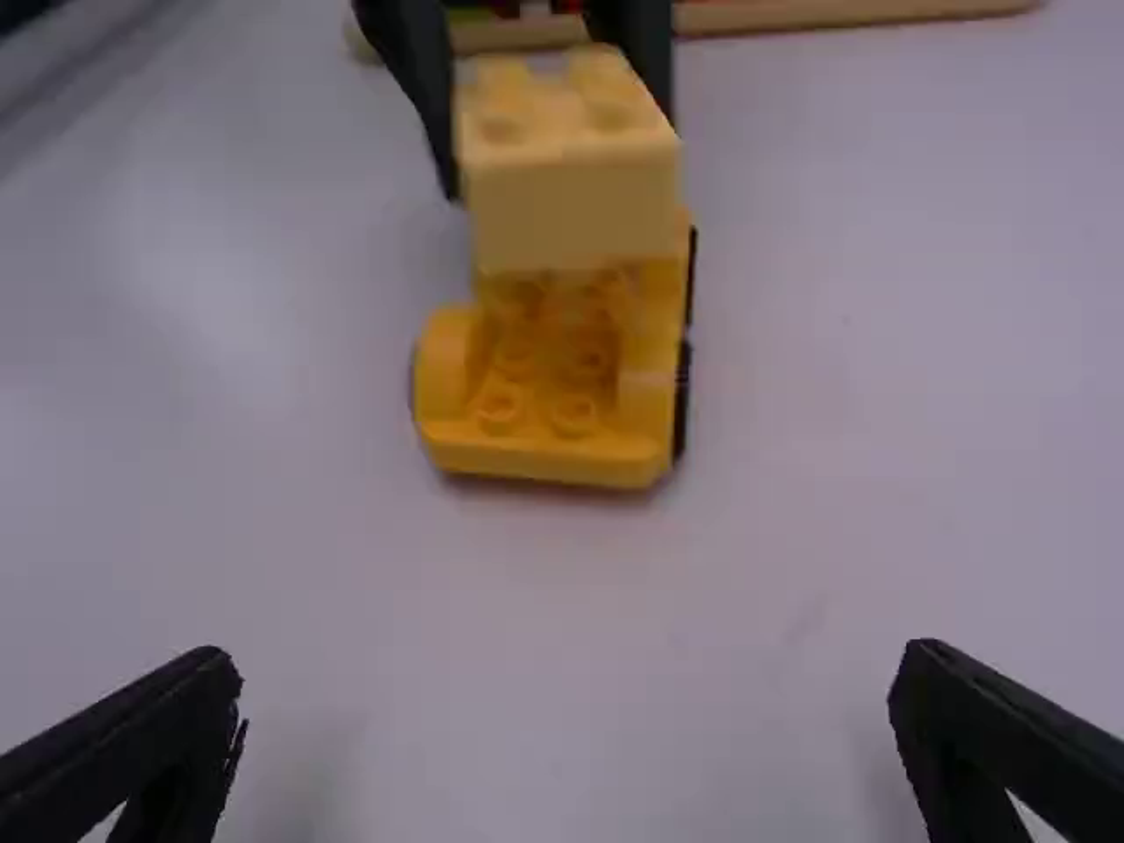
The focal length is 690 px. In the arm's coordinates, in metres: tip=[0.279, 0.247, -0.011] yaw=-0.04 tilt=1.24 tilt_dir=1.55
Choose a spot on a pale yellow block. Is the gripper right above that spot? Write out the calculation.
Pale yellow block: pixel (568, 157)
Where the gripper would land: (578, 761)
Error right in the picture ≈ 0.002 m
Error up in the picture ≈ 0.053 m
Picture right, in the arm's axes = (cos(yaw), sin(yaw)) = (cos(-0.04), sin(-0.04)) = (0.999, -0.040)
Picture up, in the arm's axes = (-sin(yaw), cos(yaw)) = (0.040, 0.999)
Move = error right × picture right + error up × picture up = 0.002 × (0.999, -0.040) + 0.053 × (0.040, 0.999) = (0.004, 0.053) m
New position = tip + move = (0.279, 0.247) + (0.004, 0.053) = (0.283, 0.300) m
Distance to move = √(0.004² + 0.053²) = 0.053 m
Lined up (within 0.02 m)? 0.053 ≥ 0.02, so no
